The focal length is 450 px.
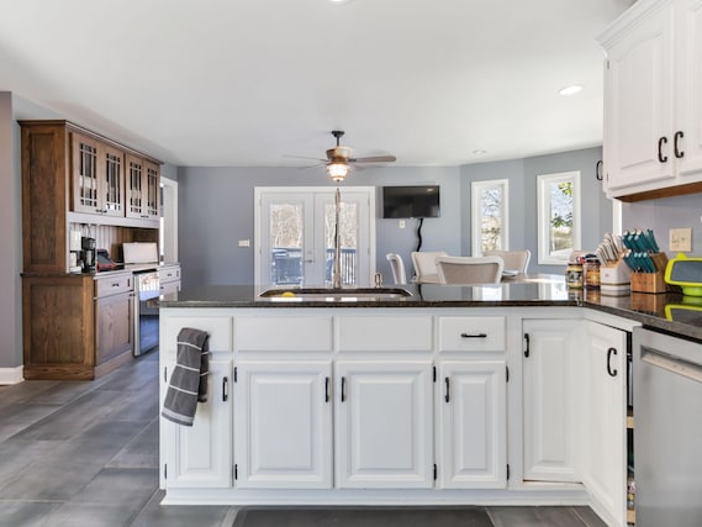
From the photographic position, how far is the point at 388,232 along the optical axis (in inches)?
283

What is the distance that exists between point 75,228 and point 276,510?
149 inches

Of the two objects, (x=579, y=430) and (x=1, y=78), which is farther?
(x=1, y=78)

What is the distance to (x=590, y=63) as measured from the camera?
3.23 m

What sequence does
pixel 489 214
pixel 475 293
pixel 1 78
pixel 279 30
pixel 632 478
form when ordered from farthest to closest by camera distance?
pixel 489 214
pixel 1 78
pixel 279 30
pixel 475 293
pixel 632 478

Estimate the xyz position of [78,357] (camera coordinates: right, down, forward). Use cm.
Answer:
(-230, 79, 372)

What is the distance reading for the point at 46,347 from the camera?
3.70m

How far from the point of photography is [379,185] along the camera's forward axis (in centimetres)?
713

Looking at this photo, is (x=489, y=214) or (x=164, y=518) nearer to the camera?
(x=164, y=518)

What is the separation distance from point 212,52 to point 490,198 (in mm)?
5151

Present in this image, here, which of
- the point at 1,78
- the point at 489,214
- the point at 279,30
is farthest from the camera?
the point at 489,214

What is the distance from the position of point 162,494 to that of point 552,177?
20.1 ft

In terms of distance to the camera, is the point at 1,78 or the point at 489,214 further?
the point at 489,214

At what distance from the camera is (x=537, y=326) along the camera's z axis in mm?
1907

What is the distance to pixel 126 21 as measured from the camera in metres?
2.48

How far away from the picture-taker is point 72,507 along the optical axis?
1.88 metres

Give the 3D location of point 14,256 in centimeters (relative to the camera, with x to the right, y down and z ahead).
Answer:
(-274, -6, 357)

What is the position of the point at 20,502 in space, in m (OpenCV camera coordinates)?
(-1.44, 1.04, 1.91)

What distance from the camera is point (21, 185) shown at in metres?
3.65

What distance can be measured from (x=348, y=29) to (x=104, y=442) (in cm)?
278

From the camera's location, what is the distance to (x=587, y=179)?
19.7 feet

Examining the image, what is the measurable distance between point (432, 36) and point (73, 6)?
6.58 feet

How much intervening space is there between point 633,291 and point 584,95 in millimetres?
2479
